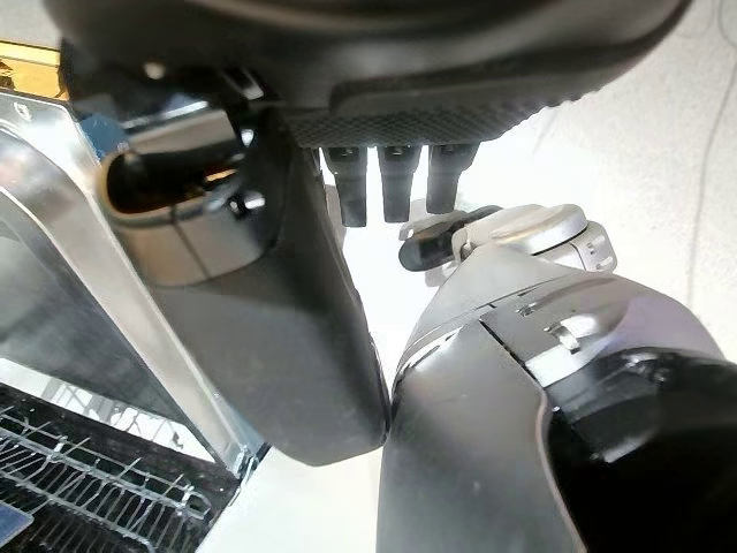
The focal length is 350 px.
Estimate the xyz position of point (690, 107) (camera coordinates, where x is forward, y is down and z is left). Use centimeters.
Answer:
(52.0, -27.3, -48.8)

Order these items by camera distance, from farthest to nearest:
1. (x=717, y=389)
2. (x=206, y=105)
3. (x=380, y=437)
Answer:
(x=380, y=437) → (x=717, y=389) → (x=206, y=105)

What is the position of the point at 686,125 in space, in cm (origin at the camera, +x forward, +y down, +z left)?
(52.8, -24.9, -48.9)

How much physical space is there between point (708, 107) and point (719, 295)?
314 millimetres

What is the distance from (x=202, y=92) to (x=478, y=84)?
4.0 cm

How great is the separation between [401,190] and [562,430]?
0.107m

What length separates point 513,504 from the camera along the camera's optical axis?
0.229 ft

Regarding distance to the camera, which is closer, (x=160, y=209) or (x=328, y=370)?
(x=160, y=209)

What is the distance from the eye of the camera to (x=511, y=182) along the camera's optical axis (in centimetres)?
61.0

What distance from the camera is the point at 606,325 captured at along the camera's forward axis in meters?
0.079

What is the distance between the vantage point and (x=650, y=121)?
1.758 ft

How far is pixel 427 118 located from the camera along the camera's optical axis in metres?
0.061

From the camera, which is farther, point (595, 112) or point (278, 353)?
point (595, 112)

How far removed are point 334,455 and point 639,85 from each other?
0.701 m

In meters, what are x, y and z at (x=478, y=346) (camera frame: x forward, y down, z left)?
(0.091, 0.015, -0.029)

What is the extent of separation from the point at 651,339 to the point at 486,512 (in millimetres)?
52

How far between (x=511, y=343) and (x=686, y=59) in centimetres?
70.2

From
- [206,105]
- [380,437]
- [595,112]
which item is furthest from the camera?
[595,112]

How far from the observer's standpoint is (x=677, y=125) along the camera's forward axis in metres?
0.530

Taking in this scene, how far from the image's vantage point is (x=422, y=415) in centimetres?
8.8

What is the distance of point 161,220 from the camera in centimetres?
4.5

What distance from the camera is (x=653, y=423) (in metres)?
0.068

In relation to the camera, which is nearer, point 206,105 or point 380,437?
point 206,105
